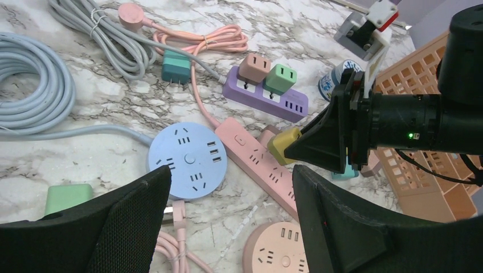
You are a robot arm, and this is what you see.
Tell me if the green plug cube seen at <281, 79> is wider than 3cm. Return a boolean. True
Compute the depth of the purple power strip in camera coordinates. Depth: 44.0cm.
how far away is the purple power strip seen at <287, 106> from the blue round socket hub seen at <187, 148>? They're about 19.8cm apart.
